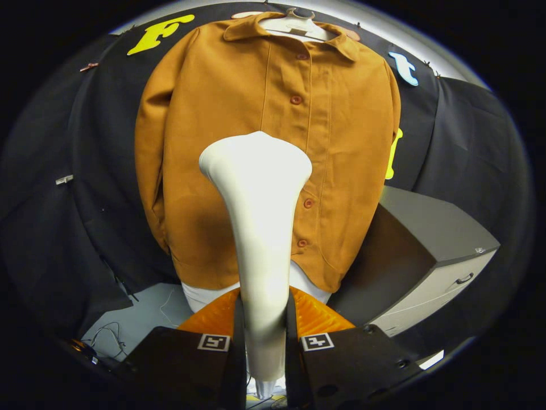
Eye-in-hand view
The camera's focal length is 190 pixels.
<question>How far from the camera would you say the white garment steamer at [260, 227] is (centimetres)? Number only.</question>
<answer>11.1</answer>
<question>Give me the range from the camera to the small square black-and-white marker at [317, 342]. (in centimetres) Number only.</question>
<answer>5.9</answer>
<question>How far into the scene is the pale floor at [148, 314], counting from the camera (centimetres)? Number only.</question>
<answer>83.0</answer>
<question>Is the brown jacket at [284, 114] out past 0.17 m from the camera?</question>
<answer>yes</answer>
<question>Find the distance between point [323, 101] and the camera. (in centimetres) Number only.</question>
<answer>22.1</answer>
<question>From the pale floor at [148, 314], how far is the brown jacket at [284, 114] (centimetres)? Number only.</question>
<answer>143.5</answer>
